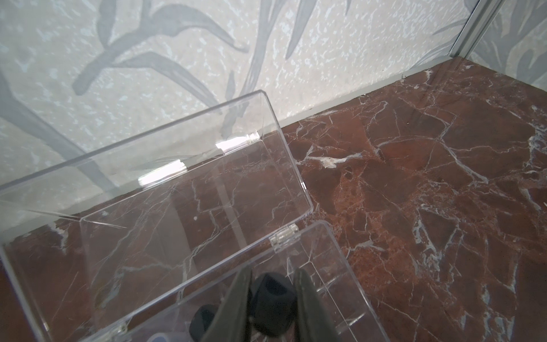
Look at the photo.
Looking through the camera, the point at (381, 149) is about 300 mm away.
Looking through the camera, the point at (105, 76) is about 226 mm away.
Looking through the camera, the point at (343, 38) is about 336 mm away.
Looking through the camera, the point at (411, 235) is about 223 mm away.
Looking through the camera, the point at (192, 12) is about 224 mm away.
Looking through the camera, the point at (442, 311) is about 181 mm away.
